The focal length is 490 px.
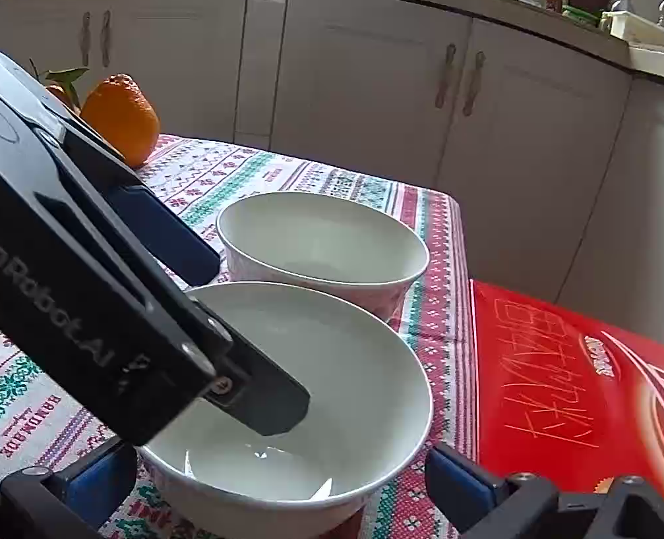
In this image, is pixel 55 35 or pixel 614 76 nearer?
pixel 614 76

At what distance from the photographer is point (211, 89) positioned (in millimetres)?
1040

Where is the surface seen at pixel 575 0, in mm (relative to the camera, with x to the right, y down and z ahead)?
(702, -780, 1122)

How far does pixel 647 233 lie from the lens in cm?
76.6

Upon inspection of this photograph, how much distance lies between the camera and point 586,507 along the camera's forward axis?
0.271 ft

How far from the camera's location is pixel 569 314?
36.2 cm

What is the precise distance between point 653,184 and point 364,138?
0.61m

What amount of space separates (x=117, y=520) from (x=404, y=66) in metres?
0.99

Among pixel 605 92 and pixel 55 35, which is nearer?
pixel 605 92

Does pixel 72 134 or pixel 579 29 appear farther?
pixel 579 29

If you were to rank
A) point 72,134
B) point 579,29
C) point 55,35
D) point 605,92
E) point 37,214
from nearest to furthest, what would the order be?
point 37,214
point 72,134
point 579,29
point 605,92
point 55,35

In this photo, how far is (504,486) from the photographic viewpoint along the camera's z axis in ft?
0.31

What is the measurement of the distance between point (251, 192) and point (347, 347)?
28.4 cm

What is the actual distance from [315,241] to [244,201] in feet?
0.17

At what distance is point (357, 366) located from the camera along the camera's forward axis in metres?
0.17

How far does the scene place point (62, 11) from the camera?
0.96 metres

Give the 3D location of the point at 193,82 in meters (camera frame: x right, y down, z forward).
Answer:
(-0.302, -0.435, 1.033)

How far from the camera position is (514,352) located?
304mm

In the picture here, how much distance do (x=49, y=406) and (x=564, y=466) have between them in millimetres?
254

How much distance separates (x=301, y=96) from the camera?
3.364 ft

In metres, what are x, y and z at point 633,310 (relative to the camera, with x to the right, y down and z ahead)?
(0.549, 0.055, 0.767)

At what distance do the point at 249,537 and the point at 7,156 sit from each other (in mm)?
108

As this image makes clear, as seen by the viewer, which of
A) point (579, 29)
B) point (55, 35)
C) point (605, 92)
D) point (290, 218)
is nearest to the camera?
point (290, 218)
